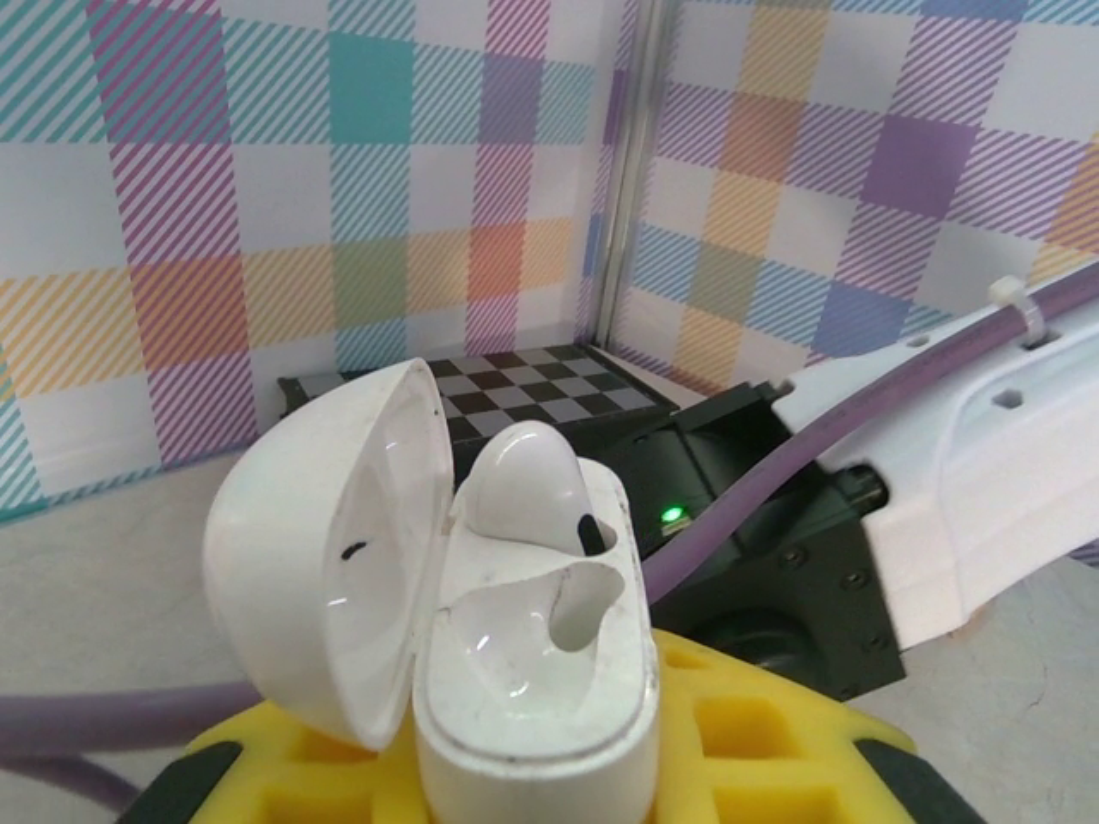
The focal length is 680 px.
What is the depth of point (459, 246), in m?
0.75
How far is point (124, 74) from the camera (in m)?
0.46
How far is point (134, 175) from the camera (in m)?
0.49
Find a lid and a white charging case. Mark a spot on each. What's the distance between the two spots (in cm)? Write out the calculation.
Lid: pixel (327, 550), depth: about 5.0 cm
White charging case: pixel (541, 689), depth: about 5.5 cm
Offset in the image plane: about 2.0 cm
Depth offset = 5.5 - 5.0 = 0.5 cm
Total distance = sqrt(offset in the image plane^2 + depth offset^2) = sqrt(2.0^2 + 0.5^2) = 2.1 cm
